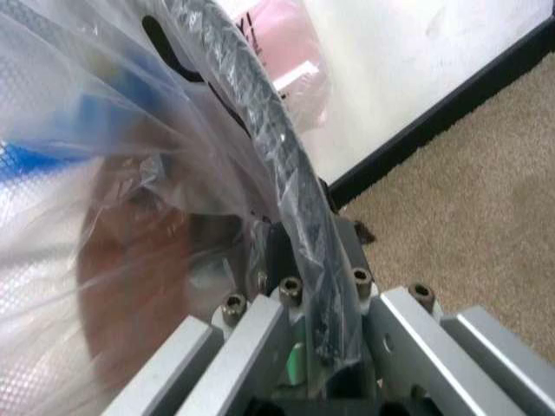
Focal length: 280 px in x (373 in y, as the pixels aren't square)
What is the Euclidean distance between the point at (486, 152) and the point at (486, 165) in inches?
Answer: Approximately 0.8 inches
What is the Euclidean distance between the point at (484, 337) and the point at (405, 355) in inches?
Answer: Approximately 0.7 inches
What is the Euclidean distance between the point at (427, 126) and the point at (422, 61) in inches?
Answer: Approximately 3.6 inches
